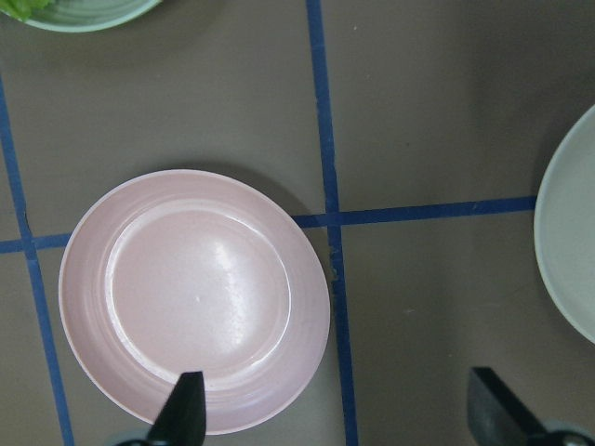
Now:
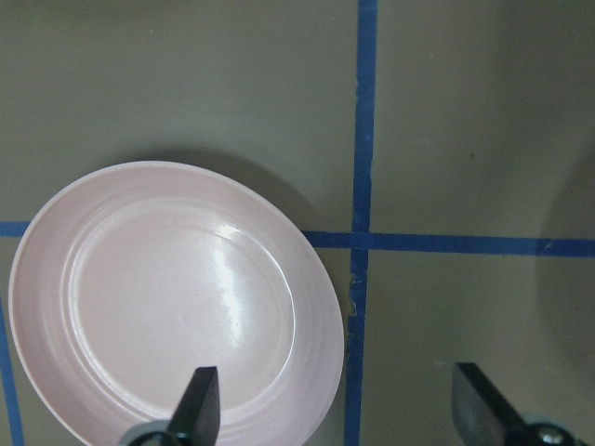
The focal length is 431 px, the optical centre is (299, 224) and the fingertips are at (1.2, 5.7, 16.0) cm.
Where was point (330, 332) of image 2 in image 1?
[318, 296]
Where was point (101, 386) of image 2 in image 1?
[136, 365]
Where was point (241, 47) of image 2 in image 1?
[227, 82]
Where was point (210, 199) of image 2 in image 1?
[215, 197]
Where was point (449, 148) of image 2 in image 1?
[390, 140]
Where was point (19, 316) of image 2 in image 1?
[68, 311]
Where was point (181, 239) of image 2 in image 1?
[194, 232]
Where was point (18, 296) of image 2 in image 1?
[65, 295]
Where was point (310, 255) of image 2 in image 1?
[299, 235]
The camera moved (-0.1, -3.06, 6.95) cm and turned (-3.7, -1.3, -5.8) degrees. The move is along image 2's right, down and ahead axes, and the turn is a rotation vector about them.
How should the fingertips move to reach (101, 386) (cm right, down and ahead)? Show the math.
Same point in image 1: (136, 365)
Lens distortion: small
Without the rotation = (136, 365) rotated by (3.7, 1.3, 5.8) degrees = (138, 318)
Parallax in y = 318 - 386 = -68 px
Pixels from centre = 318 - 224 = 94 px
Depth = (focal length × move down - pixels from centre × move ahead) / parallax = (431 × (-3.06) - 94 × 6.95) / (-68) = (-1318.86 - 653.3) / (-68) = -1972.16 / (-68) = 29.0 cm
Right of the camera = (x - centre x) × depth / focal length = (101 - 299) × 29.0 / 431 = -13.3 cm
Down from the camera = (y - centre y) × depth / focal length = (386 - 224) × 29.0 / 431 = 10.9 cm
Offset = (right, down, depth) - fingertips = (-13.3, 10.9, 29.0) - (1.2, 5.7, 16.0) = (-14.5, 5.2, 13.0) cm
Is that point where the fingertips would close? no
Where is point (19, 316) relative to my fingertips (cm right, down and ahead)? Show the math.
Same point in image 1: (68, 311)
Lens distortion: small
Without the rotation = (68, 311) rotated by (3.7, 1.3, 5.8) degrees = (76, 259)
Parallax in x = 76 - 19 = 57 px
Pixels from centre = 76 - 299 = -223 px
Depth = (focal length × move right - pixels from centre × move ahead) / parallax = (431 × (-0.1) - (-223) × 6.95) / 57 = (-43.1 - (-1549.85)) / 57 = 1506.75 / 57 = 26.4 cm
Right of the camera = (x - centre x) × depth / focal length = (19 - 299) × 26.4 / 431 = -17.2 cm
Down from the camera = (y - centre y) × depth / focal length = (316 - 224) × 26.4 / 431 = 5.6 cm
Offset = (right, down, depth) - fingertips = (-17.2, 5.6, 26.4) - (1.2, 5.7, 16.0) = (-18.4, -0.1, 10.4) cm
Is that point where the fingertips would close? no
